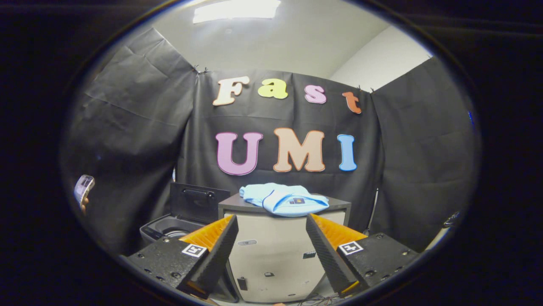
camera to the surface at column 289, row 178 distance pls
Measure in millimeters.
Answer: About 817 mm.
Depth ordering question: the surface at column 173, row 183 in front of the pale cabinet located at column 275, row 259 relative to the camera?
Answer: No.
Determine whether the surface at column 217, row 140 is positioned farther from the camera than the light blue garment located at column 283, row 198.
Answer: Yes.
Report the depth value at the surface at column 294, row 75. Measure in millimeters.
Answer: About 1024 mm.
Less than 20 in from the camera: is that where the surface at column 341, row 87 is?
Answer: No.
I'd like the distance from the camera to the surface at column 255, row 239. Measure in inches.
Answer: About 12.2 in.
